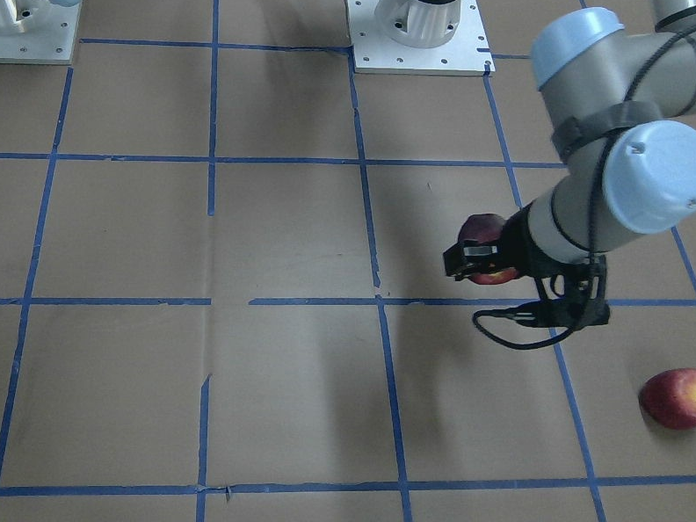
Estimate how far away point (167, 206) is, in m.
0.93
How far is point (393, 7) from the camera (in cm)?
107.4
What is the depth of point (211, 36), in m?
1.10
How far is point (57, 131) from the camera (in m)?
0.98
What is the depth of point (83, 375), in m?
0.80
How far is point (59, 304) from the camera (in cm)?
83.9
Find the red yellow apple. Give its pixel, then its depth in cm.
(676, 398), 75.8 cm
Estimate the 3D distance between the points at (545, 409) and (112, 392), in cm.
56.3
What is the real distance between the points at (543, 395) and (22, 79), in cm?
93.3
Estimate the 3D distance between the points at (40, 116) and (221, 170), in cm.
31.1
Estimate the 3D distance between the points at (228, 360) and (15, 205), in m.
0.40
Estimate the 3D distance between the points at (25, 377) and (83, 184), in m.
0.30
